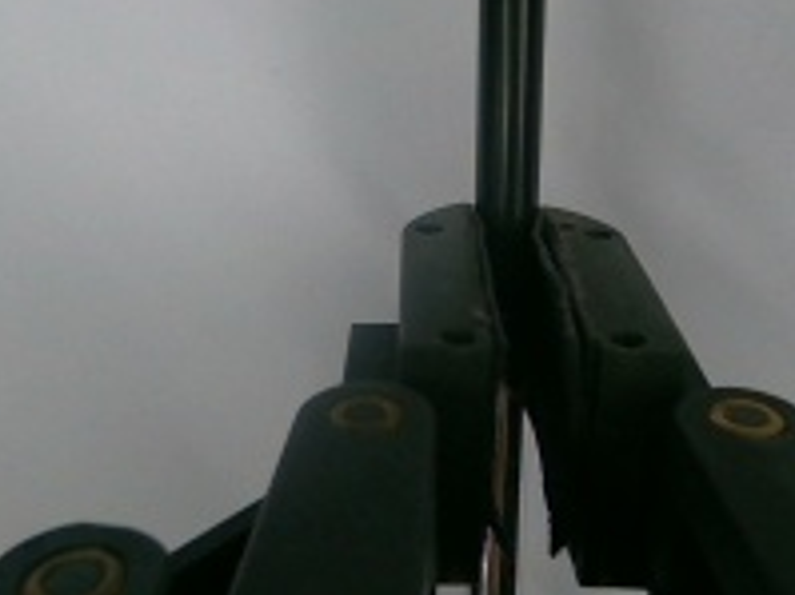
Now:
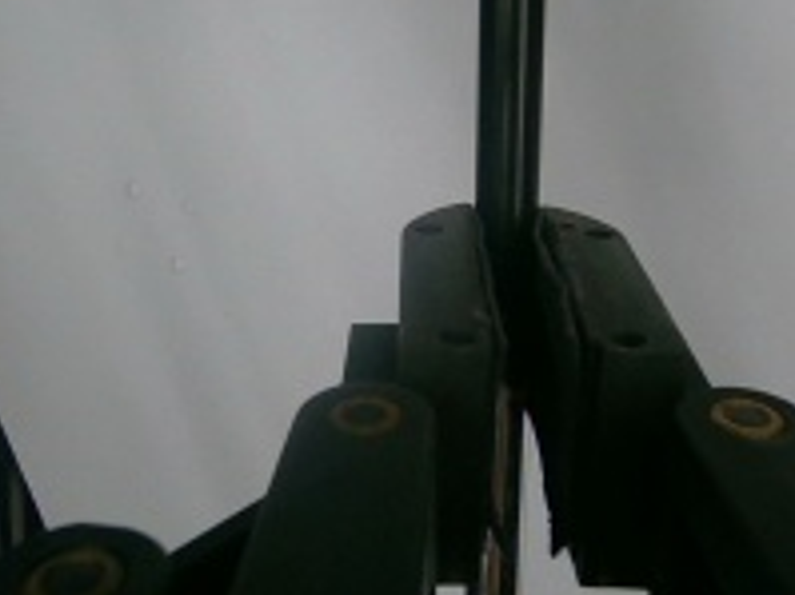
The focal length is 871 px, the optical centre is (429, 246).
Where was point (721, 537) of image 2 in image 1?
on the gripper
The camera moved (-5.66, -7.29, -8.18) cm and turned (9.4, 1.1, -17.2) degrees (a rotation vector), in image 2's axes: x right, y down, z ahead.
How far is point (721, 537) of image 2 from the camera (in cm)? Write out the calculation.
In image 1: it moves with the camera, so can't triangulate
Depth by eye ~ 6.0 cm
